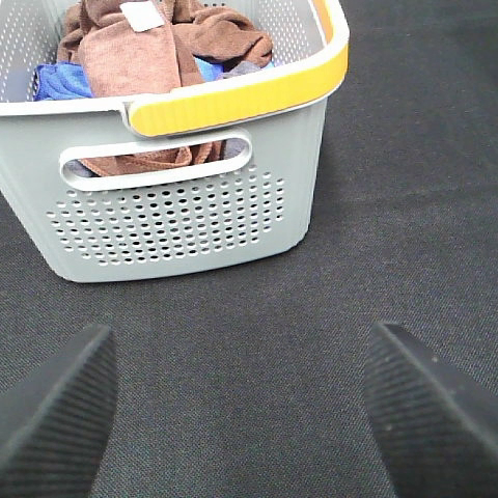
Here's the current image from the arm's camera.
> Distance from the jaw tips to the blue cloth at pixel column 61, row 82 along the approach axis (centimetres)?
Around 40.8 centimetres
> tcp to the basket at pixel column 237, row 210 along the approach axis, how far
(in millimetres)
Around 256 millimetres
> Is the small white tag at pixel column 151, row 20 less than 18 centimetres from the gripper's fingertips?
No
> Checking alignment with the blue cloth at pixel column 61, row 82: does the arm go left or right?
Left
